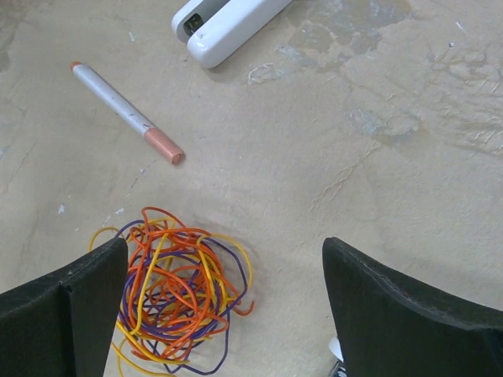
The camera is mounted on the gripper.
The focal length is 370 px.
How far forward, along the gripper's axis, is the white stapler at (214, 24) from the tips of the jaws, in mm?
166 mm

